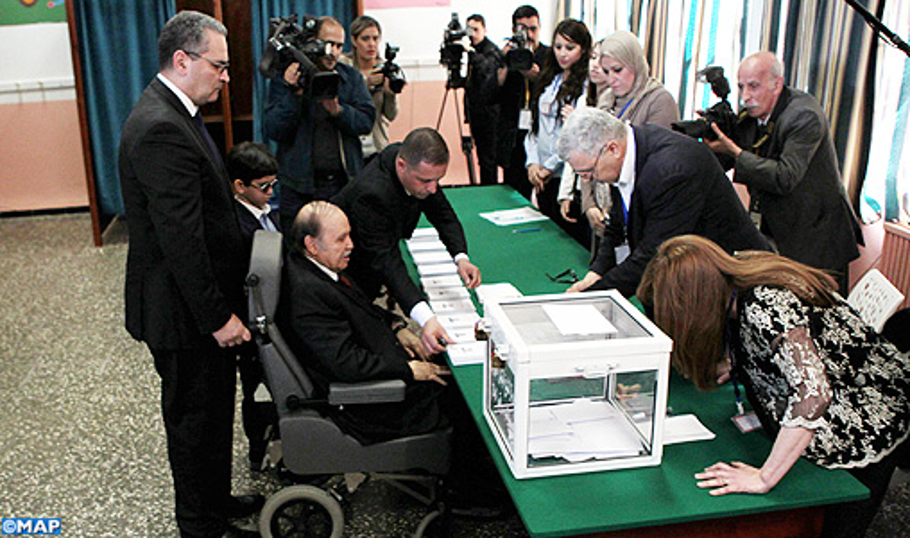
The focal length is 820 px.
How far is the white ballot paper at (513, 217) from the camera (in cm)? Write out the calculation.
Edge pixels: (479, 214), (547, 219)
True size: about 32.3 cm
Apparent size = sqrt((547 - 479)^2 + (219 - 214)^2) = 68 px
Distance = focal length * true size / apparent size = 820 * 32.3 / 68 = 389.5 cm
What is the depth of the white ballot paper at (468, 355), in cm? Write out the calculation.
Edge pixels: (447, 354), (486, 351)
True size: about 11.7 cm
Apparent size = sqrt((486 - 447)^2 + (354 - 351)^2) = 39 px
Distance = focal length * true size / apparent size = 820 * 11.7 / 39 = 246.0 cm
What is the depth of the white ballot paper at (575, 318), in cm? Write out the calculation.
Edge pixels: (542, 305), (617, 331)
True size: about 18.5 cm
Apparent size = sqrt((617 - 542)^2 + (331 - 305)^2) = 79 px
Distance = focal length * true size / apparent size = 820 * 18.5 / 79 = 192.0 cm
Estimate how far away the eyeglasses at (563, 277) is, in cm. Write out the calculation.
Edge pixels: (549, 280), (577, 274)
True size: about 10.7 cm
Apparent size = sqrt((577 - 549)^2 + (280 - 274)^2) = 29 px
Distance = focal length * true size / apparent size = 820 * 10.7 / 29 = 302.6 cm
